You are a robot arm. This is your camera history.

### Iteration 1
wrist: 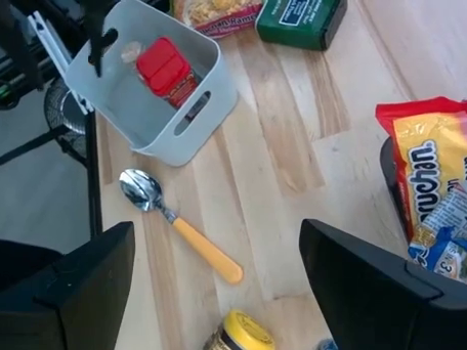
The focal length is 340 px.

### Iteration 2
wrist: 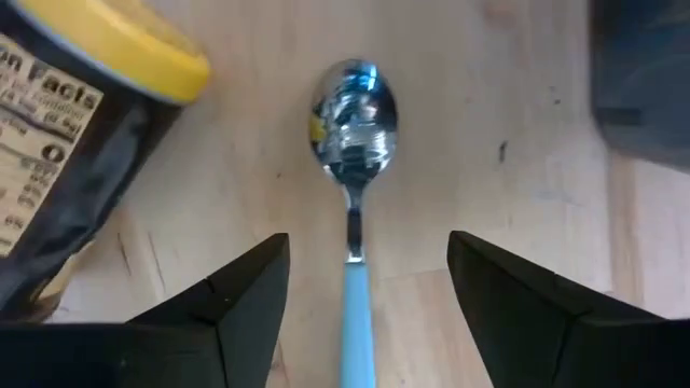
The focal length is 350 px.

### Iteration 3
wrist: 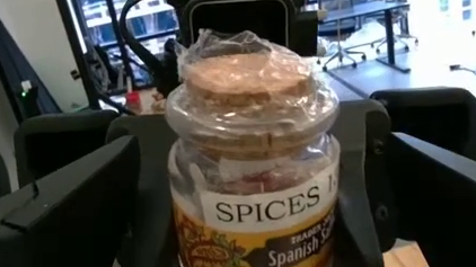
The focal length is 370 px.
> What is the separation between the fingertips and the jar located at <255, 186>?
3.6 cm
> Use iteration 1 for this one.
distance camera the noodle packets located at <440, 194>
21.8 cm
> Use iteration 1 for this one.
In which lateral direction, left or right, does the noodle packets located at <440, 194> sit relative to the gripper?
Right
